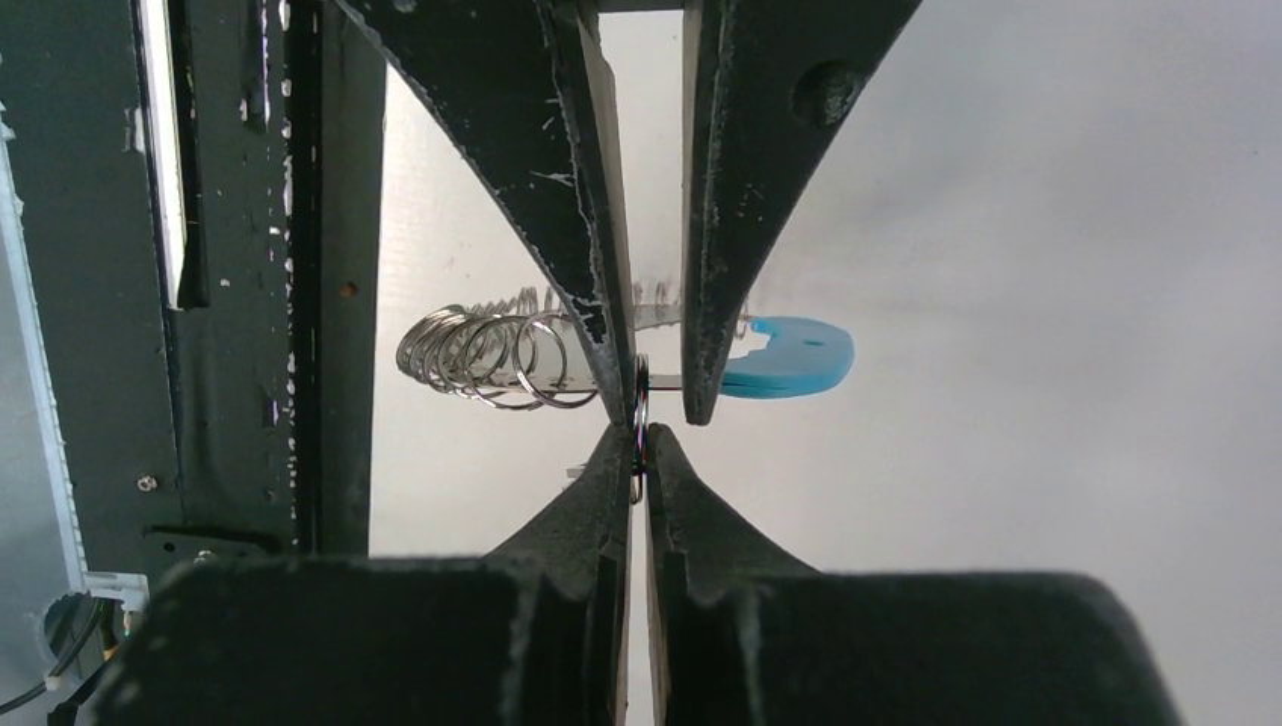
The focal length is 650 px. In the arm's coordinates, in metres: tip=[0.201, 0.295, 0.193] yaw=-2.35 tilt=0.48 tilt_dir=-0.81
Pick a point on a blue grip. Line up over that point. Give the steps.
Blue grip: pixel (803, 362)
Where the gripper would land: (634, 249)
Error right in the picture: about 0.042 m
Error up in the picture: about 0.008 m, after correcting for the viewing angle (in raw pixels, the point is below the landing spot)
Picture right, in the arm's axes = (cos(yaw), sin(yaw)) = (cos(-2.35), sin(-2.35)) = (-0.703, -0.711)
Picture up, in the arm's axes = (-sin(yaw), cos(yaw)) = (0.711, -0.703)
Move = error right * picture right + error up * picture up = 0.042 * (-0.703, -0.711) + 0.008 * (0.711, -0.703) = (-0.024, -0.035) m
New position = tip + move = (0.201, 0.295) + (-0.024, -0.035) = (0.177, 0.260) m
Length of the move = sqrt((-0.024)^2 + (-0.035)^2) = 0.042 m
Lined up to begin with (within 0.02 m)? 0.042 >= 0.02, so no
